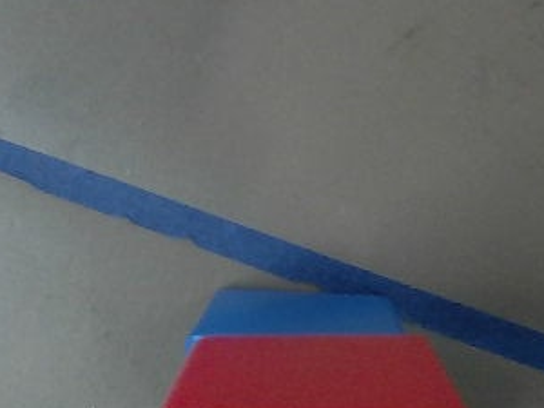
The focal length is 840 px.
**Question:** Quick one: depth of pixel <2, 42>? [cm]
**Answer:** About 22.7 cm.

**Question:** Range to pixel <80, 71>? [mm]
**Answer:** About 226 mm.

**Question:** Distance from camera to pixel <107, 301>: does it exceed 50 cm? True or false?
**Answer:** False.

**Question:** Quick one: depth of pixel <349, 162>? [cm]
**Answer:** About 22.5 cm.

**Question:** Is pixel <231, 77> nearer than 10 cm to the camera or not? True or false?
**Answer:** False.

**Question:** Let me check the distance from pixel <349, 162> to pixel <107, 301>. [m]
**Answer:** About 0.077 m.

